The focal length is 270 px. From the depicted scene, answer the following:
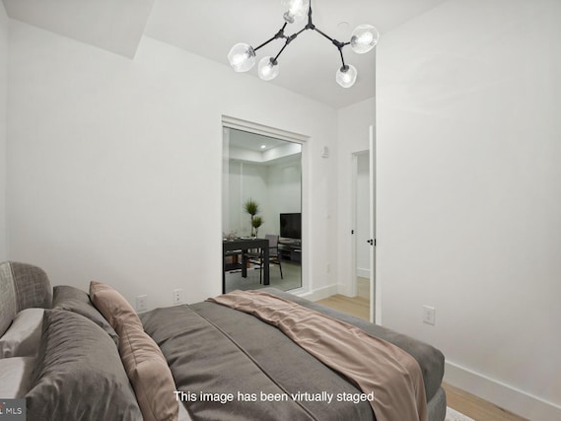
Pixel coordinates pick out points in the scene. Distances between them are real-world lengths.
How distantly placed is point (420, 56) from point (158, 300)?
3011 mm

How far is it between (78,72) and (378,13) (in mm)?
2396

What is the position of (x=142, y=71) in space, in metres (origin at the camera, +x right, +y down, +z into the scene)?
(-1.21, -1.22, 2.36)

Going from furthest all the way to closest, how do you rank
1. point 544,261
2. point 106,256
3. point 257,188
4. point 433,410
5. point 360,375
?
point 257,188
point 106,256
point 544,261
point 433,410
point 360,375

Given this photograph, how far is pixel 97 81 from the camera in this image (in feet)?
7.05

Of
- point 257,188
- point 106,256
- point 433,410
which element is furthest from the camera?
point 257,188

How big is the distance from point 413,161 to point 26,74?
116 inches

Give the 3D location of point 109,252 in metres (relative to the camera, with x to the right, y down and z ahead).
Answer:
(-1.39, 0.34, 2.19)

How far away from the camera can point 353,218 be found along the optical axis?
13.2 ft

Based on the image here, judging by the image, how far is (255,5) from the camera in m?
2.09

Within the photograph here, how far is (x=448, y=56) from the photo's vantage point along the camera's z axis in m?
2.07

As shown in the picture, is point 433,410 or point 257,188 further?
point 257,188

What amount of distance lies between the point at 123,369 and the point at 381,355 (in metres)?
1.02

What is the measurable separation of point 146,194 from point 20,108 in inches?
39.0

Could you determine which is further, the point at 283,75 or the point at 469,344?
the point at 283,75

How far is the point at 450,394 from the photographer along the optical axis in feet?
6.26

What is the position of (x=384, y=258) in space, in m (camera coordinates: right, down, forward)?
(0.91, 0.43, 2.45)

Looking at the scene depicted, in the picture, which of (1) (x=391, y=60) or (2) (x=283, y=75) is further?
(2) (x=283, y=75)

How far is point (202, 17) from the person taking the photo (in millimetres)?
2221

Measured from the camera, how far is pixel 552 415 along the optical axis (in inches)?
64.0

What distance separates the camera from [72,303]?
1201 mm

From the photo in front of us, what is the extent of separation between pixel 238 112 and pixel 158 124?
0.90 metres

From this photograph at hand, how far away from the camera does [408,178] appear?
2275 mm
